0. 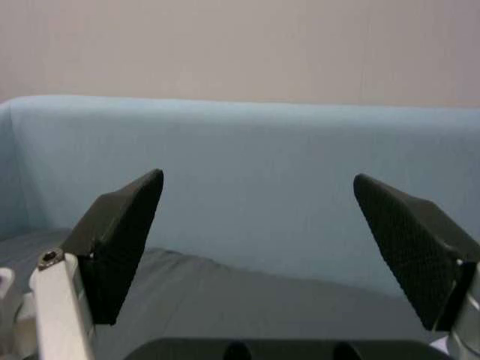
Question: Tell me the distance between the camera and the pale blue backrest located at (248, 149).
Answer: Approx. 662 mm.

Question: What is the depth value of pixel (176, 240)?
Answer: Approx. 758 mm.

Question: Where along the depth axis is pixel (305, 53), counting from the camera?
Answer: Approx. 687 mm.

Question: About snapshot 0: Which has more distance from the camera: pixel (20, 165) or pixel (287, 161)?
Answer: Pixel (20, 165).

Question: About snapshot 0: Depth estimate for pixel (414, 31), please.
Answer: Approx. 615 mm.

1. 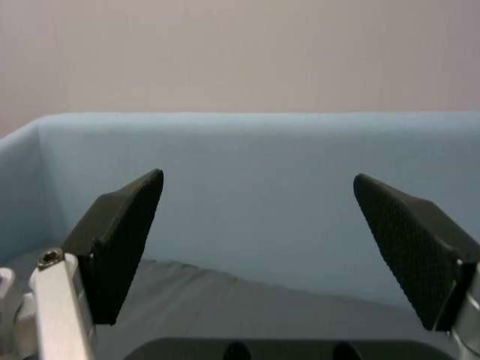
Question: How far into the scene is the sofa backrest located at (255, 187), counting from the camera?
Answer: Approx. 709 mm.

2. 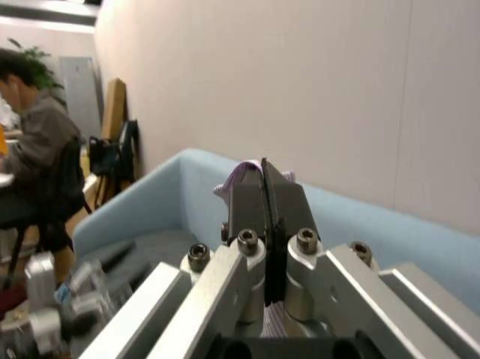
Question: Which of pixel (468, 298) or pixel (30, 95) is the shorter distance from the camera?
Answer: Pixel (468, 298).

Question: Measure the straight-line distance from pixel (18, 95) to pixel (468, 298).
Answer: Approx. 2152 mm.

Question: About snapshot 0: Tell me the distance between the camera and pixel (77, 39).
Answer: Approx. 840 mm.

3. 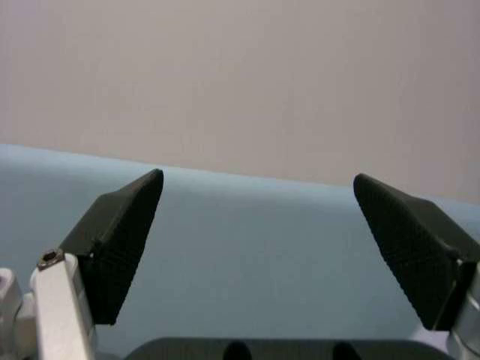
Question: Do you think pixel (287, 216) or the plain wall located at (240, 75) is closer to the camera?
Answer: Pixel (287, 216).

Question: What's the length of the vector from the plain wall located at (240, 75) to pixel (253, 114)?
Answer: Approx. 86 mm.

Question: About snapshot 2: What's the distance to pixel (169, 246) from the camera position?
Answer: Approx. 1318 mm.

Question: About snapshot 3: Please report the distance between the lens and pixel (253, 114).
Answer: Approx. 679 mm.

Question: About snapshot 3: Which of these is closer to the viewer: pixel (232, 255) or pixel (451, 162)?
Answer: Pixel (232, 255).

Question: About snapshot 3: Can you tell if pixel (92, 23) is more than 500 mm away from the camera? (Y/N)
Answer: Y.

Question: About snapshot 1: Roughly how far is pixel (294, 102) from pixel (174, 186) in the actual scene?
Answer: Approx. 422 mm.

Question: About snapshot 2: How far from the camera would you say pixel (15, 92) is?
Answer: Approx. 1486 mm.

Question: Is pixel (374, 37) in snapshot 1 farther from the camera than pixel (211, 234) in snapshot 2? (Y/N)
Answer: N.

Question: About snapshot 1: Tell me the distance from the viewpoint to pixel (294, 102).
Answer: Approx. 722 mm.

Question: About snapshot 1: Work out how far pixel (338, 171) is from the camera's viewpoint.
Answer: Approx. 639 mm.

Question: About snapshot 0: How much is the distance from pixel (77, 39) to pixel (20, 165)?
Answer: Approx. 383 mm.

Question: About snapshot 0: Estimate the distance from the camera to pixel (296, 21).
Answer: Approx. 672 mm.

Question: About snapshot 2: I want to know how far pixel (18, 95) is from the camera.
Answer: Approx. 1496 mm.

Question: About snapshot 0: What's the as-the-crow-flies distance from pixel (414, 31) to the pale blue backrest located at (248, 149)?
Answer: Approx. 480 mm.

